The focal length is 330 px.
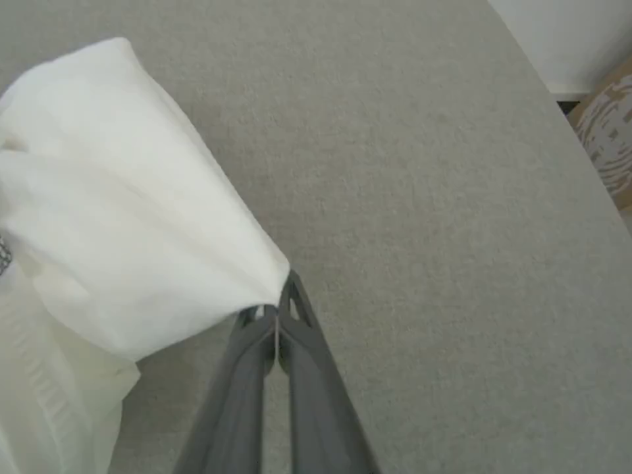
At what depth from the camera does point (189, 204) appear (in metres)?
0.118

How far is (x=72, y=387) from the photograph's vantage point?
10.4cm

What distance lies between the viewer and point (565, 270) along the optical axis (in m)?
0.218

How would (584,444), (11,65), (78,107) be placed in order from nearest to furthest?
(78,107)
(584,444)
(11,65)

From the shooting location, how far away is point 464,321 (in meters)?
0.192

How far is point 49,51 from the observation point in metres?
0.217

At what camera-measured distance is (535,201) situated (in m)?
0.236

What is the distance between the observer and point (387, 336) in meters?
0.180

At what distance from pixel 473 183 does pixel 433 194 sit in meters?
0.033

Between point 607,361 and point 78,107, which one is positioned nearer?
point 78,107

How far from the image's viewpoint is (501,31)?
32.4 centimetres

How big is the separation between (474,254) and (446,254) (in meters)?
0.019

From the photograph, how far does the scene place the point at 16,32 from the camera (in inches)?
8.77

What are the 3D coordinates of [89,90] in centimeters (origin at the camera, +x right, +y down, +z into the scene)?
(-10.0, -6.5, 13.1)

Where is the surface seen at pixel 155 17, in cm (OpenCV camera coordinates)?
(-13.2, -18.3, 25.1)

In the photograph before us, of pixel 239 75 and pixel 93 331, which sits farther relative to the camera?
pixel 239 75

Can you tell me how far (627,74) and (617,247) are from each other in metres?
0.639

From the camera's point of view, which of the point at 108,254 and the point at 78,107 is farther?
the point at 78,107

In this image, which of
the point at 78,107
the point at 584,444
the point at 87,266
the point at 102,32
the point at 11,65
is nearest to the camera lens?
the point at 87,266

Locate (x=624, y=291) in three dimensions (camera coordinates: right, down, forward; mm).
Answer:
(196, 35, 222)

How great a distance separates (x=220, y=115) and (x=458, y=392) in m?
0.218

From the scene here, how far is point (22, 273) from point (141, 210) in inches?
1.92

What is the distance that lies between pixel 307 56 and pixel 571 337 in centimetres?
25.9
